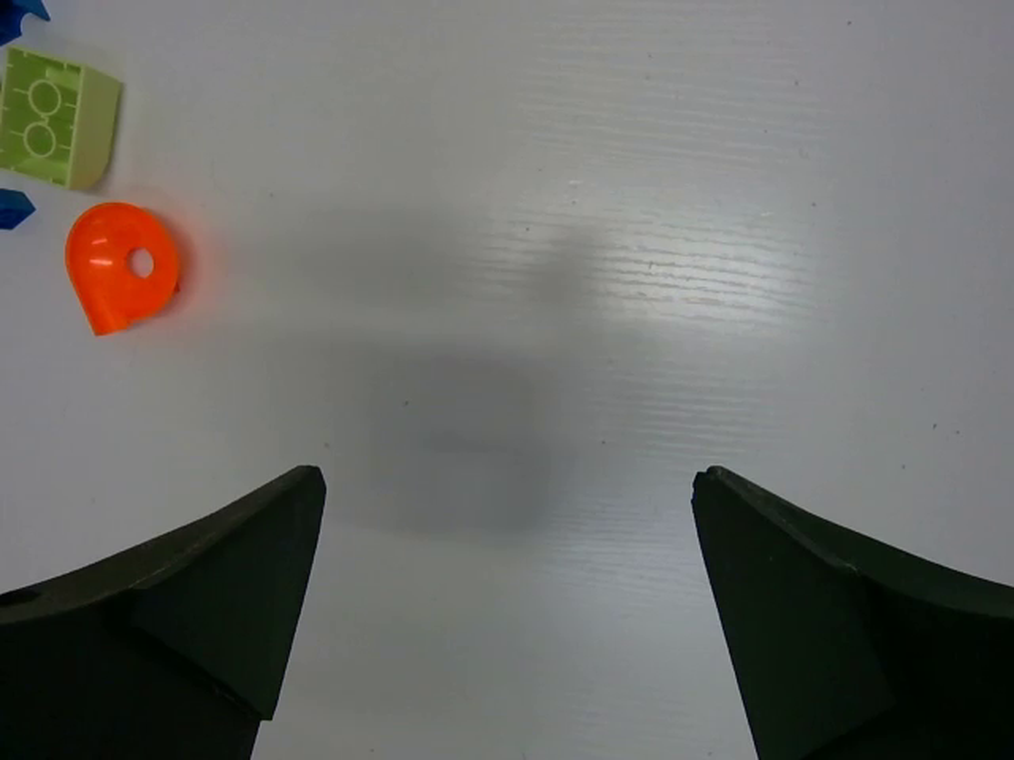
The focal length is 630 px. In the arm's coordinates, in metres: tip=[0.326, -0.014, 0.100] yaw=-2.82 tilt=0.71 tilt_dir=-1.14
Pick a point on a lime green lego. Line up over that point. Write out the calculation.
Lime green lego: pixel (57, 103)
Going straight down, the gripper lands at: (536, 396)
Gap right in the image ≈ -0.182 m
Gap up in the image ≈ 0.117 m
Image right, in the arm's axes = (cos(yaw), sin(yaw)) = (cos(-2.82), sin(-2.82)) = (-0.949, -0.316)
Image up, in the arm's axes = (-sin(yaw), cos(yaw)) = (0.316, -0.949)
Move = gap right * image right + gap up * image up = -0.182 * (-0.949, -0.316) + 0.117 * (0.316, -0.949) = (0.210, -0.054) m
Goal = tip + move = (0.326, -0.014) + (0.210, -0.054) = (0.536, -0.068) m
Length of the move = sqrt(0.210^2 + (-0.054)^2) = 0.217 m
Lined up to begin with (within 0.02 m)? 0.217 >= 0.02, so no
